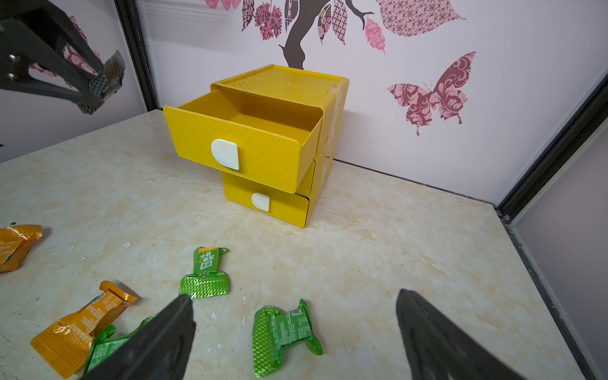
1. Along the gripper's forward direction, how far do the fingertips have left to the drawer @ (x=286, y=206) (mm)? Number only.
276
2. In the wrist camera image, what side-to-side and up-down translation aligns the tool tip with the green packet @ (x=279, y=330) (mm)?
23 left, then 188 down
3. The green packet @ (x=279, y=330) — how far ahead of the fingertips along the approach axis (mm)? Number only.
100
4. How far is the drawer @ (x=286, y=206) laterally from where the fingertips are (mm)?
23 left
